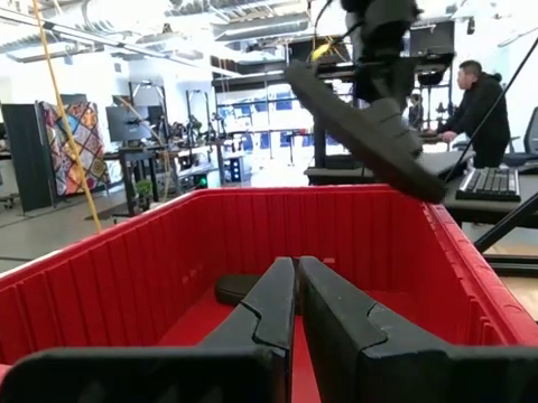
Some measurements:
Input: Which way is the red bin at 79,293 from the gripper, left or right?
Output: left
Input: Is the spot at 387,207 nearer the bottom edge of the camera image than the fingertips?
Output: no
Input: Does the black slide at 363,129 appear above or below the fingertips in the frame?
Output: above
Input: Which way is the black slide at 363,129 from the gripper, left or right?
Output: right
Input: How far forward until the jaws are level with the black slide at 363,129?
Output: 32.2 cm
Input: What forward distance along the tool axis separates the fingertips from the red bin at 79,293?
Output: 24.8 cm
